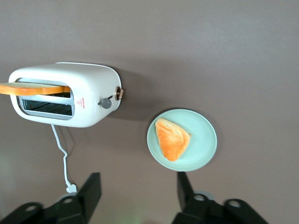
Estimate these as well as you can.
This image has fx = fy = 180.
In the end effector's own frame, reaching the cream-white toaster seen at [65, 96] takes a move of 18 cm left, 6 cm up and 26 cm forward.
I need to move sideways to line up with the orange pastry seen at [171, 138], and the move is 6 cm right.
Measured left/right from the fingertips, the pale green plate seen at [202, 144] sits 16 cm right.
